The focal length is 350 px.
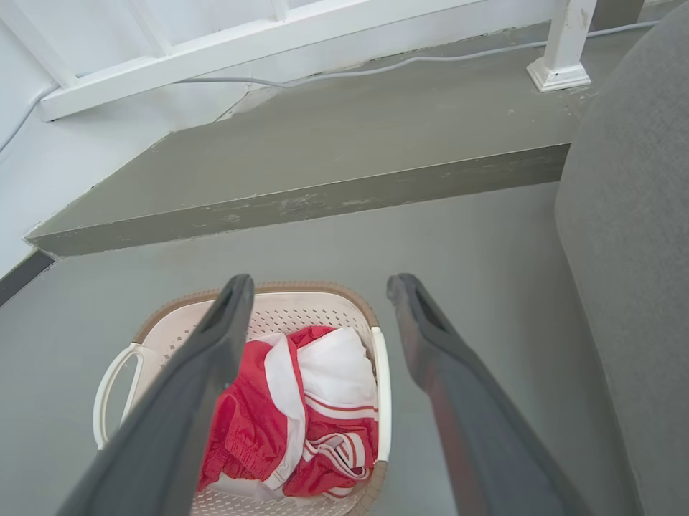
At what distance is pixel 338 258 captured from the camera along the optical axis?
0.549m

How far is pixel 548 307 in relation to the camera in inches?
17.44

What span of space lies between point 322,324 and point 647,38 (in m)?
0.385

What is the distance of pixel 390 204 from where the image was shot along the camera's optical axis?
58.0 centimetres

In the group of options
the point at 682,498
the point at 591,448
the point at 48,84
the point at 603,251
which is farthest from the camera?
the point at 48,84

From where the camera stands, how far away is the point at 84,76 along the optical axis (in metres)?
0.554

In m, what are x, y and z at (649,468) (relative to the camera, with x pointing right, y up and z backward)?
(0.209, -0.144, -0.248)

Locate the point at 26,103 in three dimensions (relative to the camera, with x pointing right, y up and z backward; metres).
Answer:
(-0.541, 0.266, -0.532)

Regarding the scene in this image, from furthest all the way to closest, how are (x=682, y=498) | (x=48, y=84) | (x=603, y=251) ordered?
1. (x=48, y=84)
2. (x=603, y=251)
3. (x=682, y=498)

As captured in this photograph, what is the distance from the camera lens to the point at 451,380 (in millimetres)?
75

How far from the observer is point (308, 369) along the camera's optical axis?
400 millimetres

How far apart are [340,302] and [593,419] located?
27.9 cm

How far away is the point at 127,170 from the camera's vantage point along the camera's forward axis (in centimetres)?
69.6

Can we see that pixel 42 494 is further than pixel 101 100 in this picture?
No

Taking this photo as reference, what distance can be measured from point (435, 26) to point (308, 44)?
338 millimetres

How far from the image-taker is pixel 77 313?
60.6 cm

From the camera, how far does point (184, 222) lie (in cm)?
61.3

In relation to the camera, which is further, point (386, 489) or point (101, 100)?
point (101, 100)

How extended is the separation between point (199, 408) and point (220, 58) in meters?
0.565

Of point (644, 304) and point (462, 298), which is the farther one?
point (462, 298)

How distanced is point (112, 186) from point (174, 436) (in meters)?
0.779

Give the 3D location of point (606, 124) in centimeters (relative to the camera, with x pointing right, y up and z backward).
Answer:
(20.7, 10.6, -29.0)

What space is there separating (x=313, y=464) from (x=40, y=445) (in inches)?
17.60
